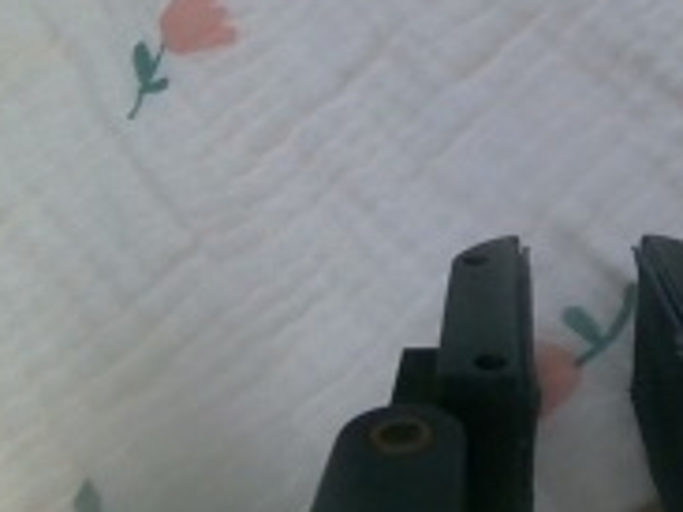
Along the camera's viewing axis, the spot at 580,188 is 0.108 m out.
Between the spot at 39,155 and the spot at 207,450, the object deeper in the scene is the spot at 39,155.
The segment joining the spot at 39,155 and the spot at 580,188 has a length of 0.099 m.
